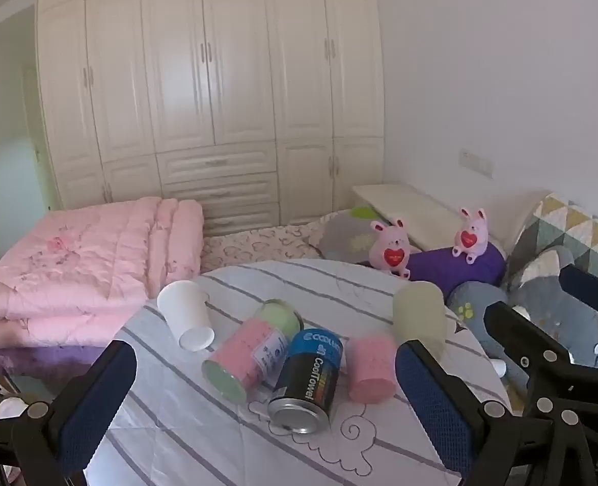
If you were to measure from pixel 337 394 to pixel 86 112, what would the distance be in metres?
2.127

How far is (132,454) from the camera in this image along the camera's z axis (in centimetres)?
24.2

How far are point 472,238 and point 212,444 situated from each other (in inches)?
35.15

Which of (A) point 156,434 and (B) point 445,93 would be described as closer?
(A) point 156,434

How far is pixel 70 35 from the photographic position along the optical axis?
4.213 ft

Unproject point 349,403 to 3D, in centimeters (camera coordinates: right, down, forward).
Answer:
(6.2, 18.3, 32.6)

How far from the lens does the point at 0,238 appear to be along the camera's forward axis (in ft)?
6.066

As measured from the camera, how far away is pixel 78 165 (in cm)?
168.3

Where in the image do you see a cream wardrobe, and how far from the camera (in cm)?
[209, 69], 168.2 cm

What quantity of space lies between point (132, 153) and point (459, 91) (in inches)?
76.44

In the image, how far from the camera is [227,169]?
198.1 centimetres

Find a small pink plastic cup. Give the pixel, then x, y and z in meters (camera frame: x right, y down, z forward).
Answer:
[370, 368], at (0.079, 0.134, 0.315)

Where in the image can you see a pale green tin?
(278, 317)

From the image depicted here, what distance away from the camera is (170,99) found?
170.4cm

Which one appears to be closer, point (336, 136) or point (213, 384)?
point (213, 384)

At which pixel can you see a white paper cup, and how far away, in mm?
(186, 317), 387 mm

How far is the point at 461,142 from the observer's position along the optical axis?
1.354 meters

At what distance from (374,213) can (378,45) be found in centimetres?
126.1

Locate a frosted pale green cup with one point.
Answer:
[418, 319]

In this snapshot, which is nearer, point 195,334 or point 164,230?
point 195,334

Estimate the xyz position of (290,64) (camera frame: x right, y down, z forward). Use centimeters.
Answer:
(-3.0, -114.0, 178.4)

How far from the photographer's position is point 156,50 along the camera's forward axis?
5.027 feet

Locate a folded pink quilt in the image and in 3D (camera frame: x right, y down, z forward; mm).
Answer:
[82,278], at (-681, 110, 820)
